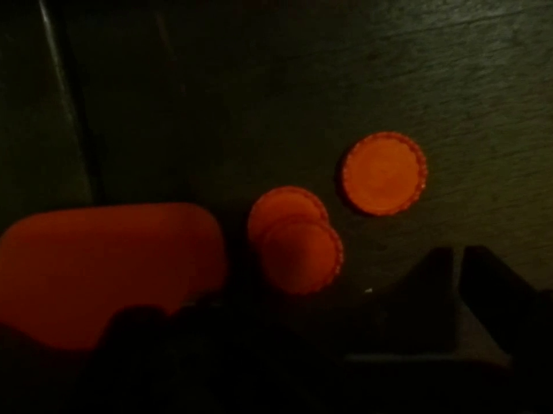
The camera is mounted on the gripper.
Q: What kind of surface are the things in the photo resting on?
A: They are on a dark surface that looks like wood.
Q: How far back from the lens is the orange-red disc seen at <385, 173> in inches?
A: Roughly 6 in.
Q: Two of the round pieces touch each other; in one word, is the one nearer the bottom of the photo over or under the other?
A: Over
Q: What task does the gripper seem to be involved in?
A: It seems to be handling or gathering small round pieces.
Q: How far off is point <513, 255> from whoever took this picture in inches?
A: Roughly 7 in.
